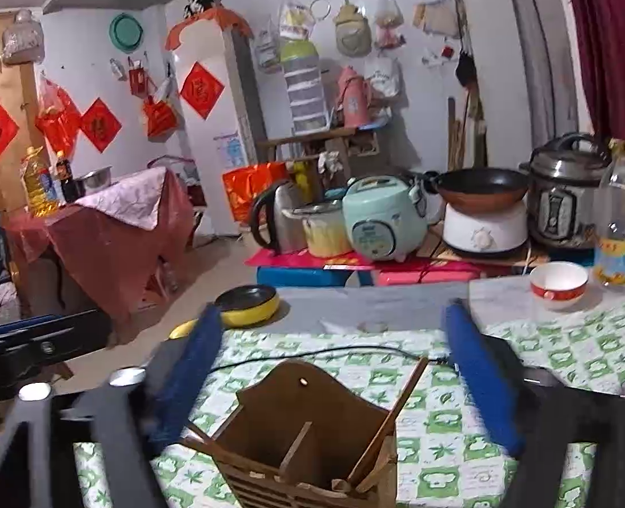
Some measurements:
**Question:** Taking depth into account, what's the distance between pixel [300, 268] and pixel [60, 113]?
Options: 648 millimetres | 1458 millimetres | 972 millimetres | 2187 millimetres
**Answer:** 2187 millimetres

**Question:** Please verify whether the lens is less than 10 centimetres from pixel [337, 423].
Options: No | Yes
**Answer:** No

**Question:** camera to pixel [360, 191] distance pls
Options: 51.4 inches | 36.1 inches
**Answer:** 36.1 inches

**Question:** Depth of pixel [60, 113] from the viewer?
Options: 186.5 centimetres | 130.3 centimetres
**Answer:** 186.5 centimetres

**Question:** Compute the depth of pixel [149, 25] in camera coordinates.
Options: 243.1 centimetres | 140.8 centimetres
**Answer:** 243.1 centimetres

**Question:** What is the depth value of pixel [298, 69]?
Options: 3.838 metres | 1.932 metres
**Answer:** 1.932 metres

